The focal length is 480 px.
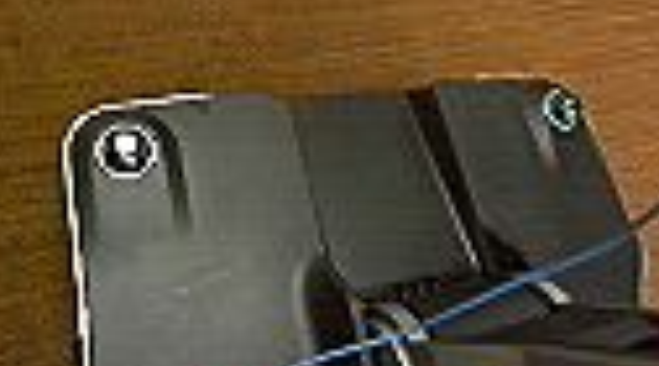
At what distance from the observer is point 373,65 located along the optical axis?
0.707 m

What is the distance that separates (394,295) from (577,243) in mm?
251

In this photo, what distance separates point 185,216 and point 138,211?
43 mm

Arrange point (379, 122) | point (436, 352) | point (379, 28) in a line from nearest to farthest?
point (436, 352) → point (379, 122) → point (379, 28)

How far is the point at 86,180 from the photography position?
0.416 m

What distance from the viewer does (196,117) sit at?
1.561ft

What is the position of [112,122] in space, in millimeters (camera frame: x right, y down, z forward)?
(-205, -57, 433)

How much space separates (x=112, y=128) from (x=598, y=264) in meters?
0.565

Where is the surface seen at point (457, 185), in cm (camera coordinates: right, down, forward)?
(14.9, 0.3, 56.8)

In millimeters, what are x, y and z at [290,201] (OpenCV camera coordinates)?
(-40, 19, 475)

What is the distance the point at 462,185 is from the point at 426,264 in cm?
10.3

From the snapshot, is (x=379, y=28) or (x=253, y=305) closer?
(x=253, y=305)

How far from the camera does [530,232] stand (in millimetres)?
569

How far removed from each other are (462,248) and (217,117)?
313 millimetres

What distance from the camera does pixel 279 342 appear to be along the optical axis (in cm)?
42.0

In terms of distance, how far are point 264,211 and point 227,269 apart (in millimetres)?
67

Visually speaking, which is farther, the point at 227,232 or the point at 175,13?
the point at 175,13

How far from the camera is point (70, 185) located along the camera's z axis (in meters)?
0.412

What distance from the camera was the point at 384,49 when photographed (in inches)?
29.10

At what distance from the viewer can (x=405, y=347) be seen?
1.243ft

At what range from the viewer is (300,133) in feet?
1.832

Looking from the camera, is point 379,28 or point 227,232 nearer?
point 227,232

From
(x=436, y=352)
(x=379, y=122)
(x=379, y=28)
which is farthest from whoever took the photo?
(x=379, y=28)
